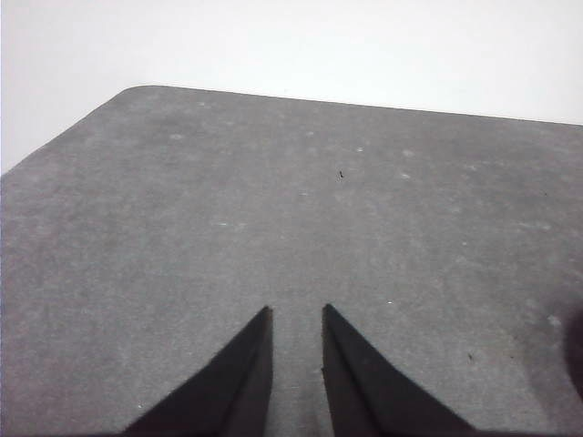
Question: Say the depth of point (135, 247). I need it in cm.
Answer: about 33cm

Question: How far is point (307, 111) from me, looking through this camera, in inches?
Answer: about 26in

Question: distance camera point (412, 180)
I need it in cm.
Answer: about 48cm

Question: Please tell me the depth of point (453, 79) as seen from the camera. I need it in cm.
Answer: about 69cm

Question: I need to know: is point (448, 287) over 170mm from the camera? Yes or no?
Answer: yes

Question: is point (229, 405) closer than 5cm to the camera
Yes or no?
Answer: no

